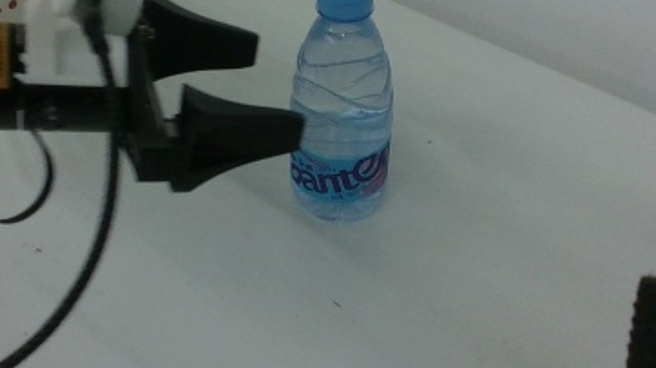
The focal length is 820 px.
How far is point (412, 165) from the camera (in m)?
0.578
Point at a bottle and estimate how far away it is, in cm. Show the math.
Location: (343, 82)
Opposite edges: (292, 96), (392, 96)
Apparent span = 392 − 292 = 100 px
Physical span ≈ 6.0 cm
Depth = focal length × physical span / apparent span = 820 × 6.0 / 100 = 49.2 cm
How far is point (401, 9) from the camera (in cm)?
72.3
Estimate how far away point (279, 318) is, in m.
0.480
